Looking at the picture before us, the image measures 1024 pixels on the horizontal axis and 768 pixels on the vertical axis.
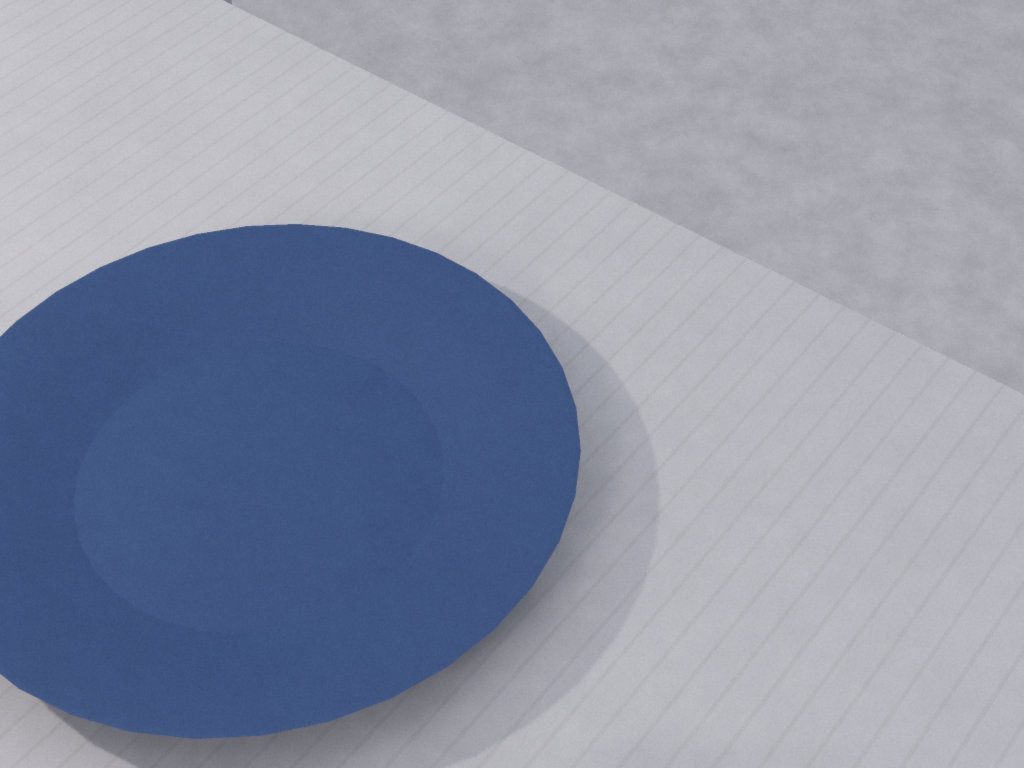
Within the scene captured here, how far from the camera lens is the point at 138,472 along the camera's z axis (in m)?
0.594

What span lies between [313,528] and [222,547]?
0.035 m

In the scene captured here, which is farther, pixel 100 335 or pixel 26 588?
pixel 100 335

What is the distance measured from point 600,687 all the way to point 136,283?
272mm

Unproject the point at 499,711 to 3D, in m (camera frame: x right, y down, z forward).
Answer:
(-0.004, 0.116, 0.525)

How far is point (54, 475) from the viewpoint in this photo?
59.0cm

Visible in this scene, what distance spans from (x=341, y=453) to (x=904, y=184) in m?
1.687

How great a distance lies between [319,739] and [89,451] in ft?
0.540

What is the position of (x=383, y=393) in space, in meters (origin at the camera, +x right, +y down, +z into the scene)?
(-0.054, 0.004, 0.621)

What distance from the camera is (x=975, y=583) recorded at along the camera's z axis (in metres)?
0.559

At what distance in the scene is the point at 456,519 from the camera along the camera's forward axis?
1.880 feet

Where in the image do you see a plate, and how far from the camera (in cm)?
(270, 479), 59.1 cm

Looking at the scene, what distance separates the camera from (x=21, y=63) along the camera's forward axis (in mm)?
785

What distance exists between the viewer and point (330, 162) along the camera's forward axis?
72.8 cm

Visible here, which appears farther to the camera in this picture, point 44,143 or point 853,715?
point 44,143

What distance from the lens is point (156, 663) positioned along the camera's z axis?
0.527 m

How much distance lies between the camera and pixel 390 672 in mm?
512

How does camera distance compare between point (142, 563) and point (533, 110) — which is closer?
point (142, 563)
